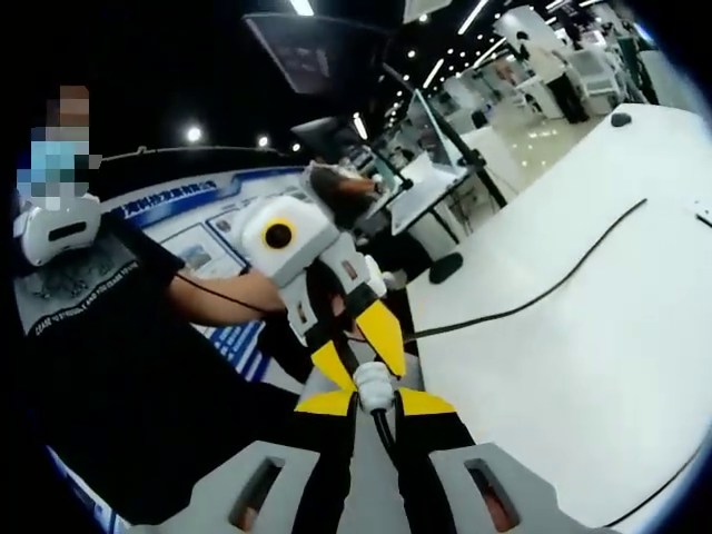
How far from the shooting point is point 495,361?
0.945 feet

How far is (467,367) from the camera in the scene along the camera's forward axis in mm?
319

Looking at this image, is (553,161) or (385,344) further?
(553,161)

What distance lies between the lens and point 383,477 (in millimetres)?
229

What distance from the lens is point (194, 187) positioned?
70.03 inches

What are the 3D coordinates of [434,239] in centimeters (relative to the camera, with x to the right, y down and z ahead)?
(53.3, -29.3, 180.0)

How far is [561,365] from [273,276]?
1.104ft

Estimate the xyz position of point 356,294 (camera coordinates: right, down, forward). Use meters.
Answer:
(-0.007, 0.012, 0.163)

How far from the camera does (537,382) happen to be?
0.21 meters

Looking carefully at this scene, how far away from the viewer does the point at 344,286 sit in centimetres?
17.3

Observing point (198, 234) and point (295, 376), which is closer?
point (295, 376)

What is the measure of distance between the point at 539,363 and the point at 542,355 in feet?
0.04

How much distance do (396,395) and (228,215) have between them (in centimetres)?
247.4

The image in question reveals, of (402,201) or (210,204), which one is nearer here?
(402,201)

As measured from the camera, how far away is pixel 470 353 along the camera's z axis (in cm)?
33.6

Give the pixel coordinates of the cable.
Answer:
[386, 432]

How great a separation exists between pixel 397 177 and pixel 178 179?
211.8 cm

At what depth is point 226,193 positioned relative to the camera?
2.17 meters
